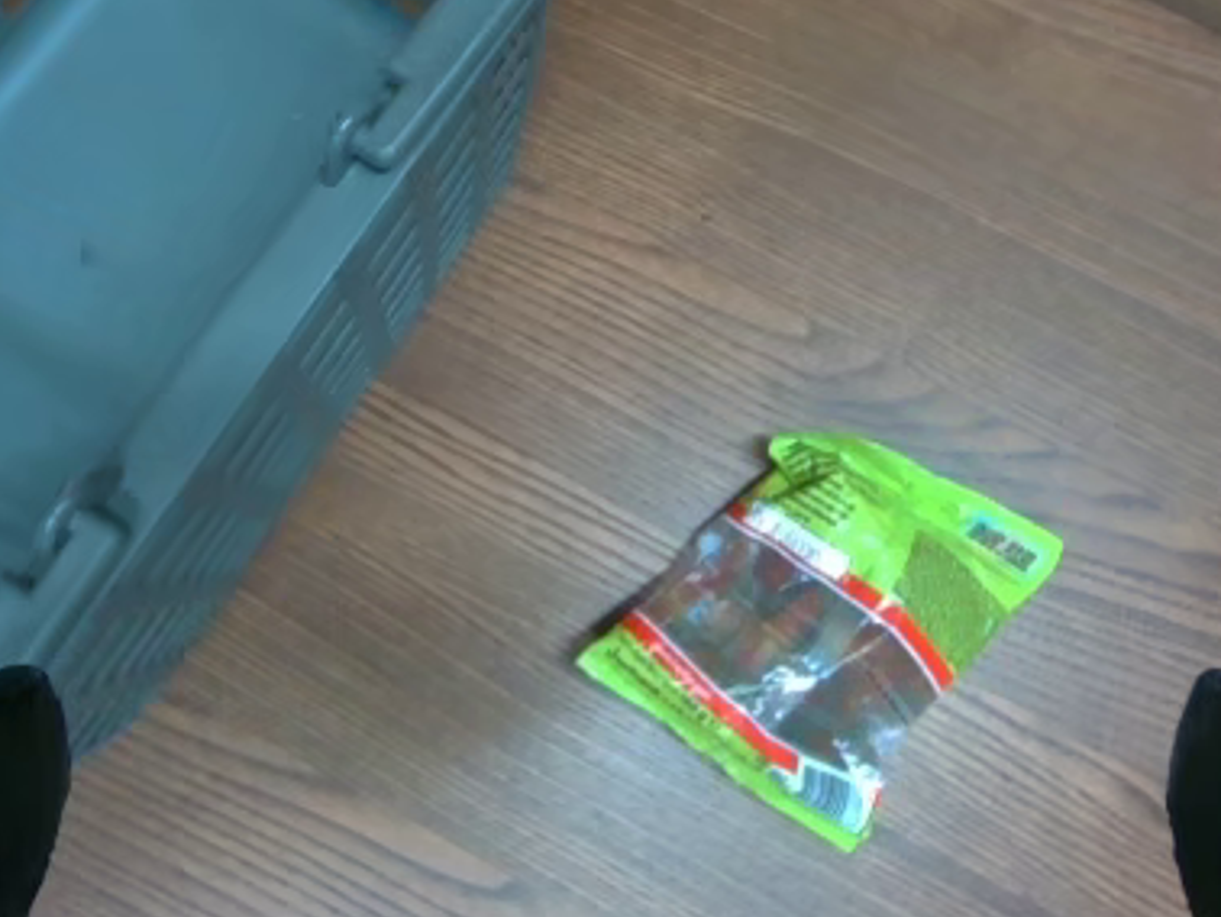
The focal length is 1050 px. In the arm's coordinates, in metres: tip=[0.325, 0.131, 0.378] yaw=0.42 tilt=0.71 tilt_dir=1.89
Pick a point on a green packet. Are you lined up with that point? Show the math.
Green packet: pixel (844, 586)
Going straight down, the gripper lands at: (528, 648)
Gap right in the picture: about 0.133 m
Gap up in the picture: about 0.027 m
Picture right, in the arm's axes = (cos(yaw), sin(yaw)) = (cos(0.42), sin(0.42)) = (0.913, 0.408)
Picture up, in the arm's axes = (-sin(yaw), cos(yaw)) = (-0.408, 0.913)
Move = gap right * picture right + gap up * picture up = 0.133 * (0.913, 0.408) + 0.027 * (-0.408, 0.913) = (0.110, 0.079) m
Target = tip + move = (0.325, 0.131) + (0.110, 0.079) = (0.435, 0.210) m
Distance to move = sqrt(0.110^2 + 0.079^2) = 0.135 m
Lined up (within 0.02 m)? 0.135 >= 0.02, so no
